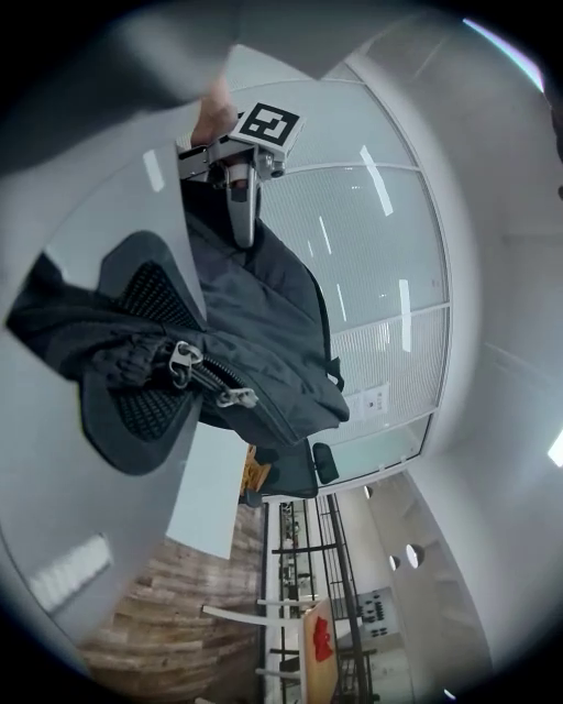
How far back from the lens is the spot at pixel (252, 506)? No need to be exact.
0.62 meters

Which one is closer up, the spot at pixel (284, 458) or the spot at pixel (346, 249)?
the spot at pixel (346, 249)

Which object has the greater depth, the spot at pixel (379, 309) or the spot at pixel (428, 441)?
the spot at pixel (428, 441)

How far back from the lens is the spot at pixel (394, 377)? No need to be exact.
1.22 meters

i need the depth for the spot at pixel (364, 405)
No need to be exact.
1.30 meters

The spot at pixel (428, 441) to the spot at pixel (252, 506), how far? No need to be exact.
2.21 meters

